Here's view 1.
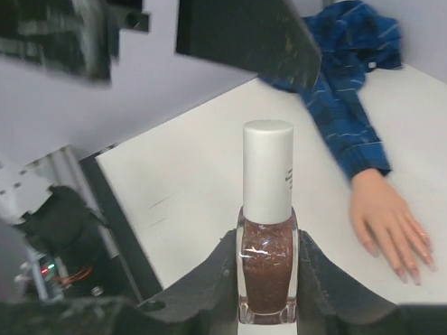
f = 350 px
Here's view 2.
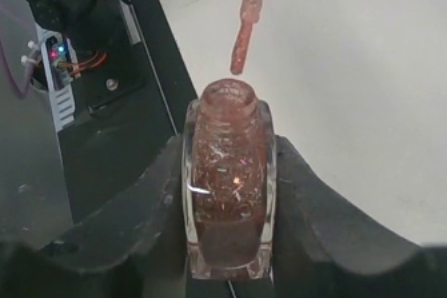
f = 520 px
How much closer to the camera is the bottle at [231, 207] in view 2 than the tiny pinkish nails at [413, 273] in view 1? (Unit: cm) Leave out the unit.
37.9
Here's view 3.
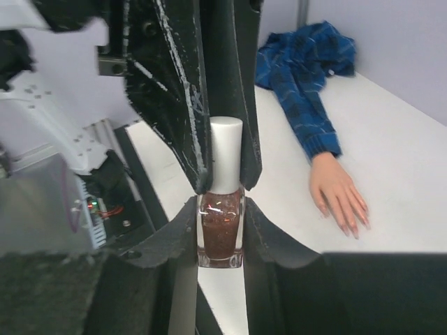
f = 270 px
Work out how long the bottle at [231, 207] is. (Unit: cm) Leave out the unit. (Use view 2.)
4.7
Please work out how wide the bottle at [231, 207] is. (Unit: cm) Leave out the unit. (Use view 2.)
2.0
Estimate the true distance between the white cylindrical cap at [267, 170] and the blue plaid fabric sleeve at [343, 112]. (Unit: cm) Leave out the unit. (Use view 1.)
61.5
